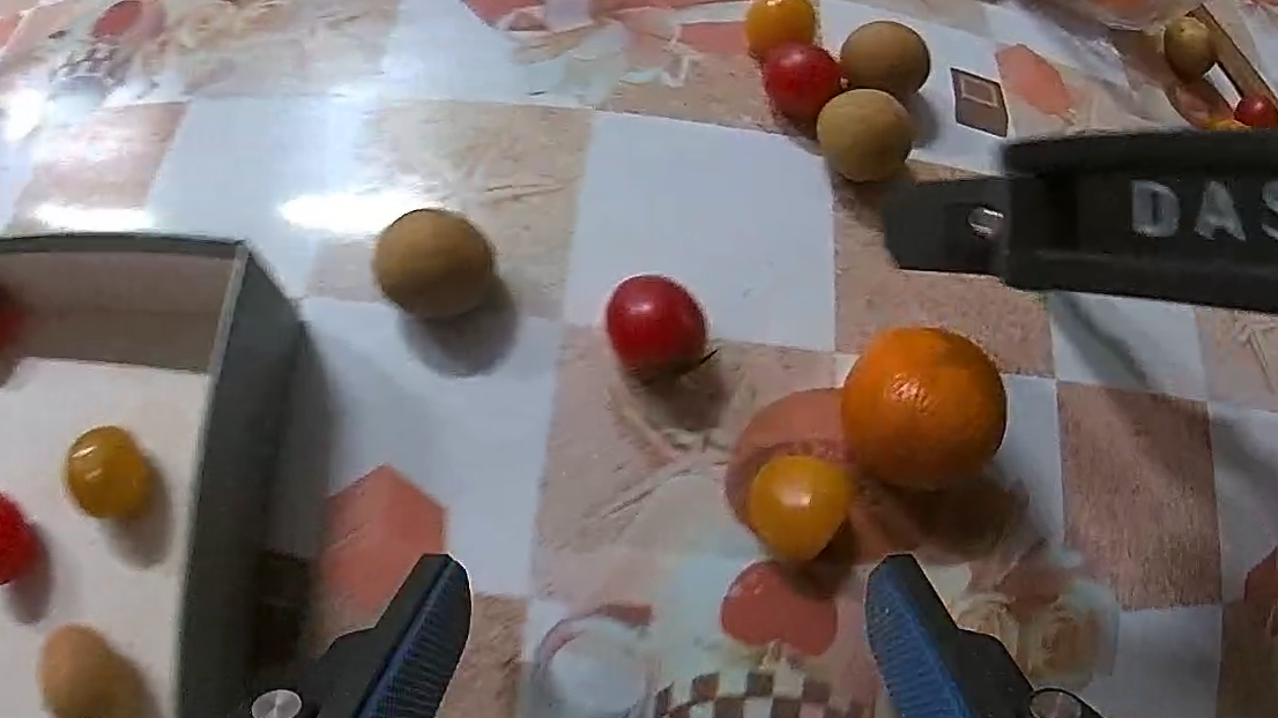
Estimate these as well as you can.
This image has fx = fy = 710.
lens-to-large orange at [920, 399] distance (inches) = 5.5
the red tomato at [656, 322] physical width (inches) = 0.8
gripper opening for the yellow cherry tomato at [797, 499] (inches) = 0.8
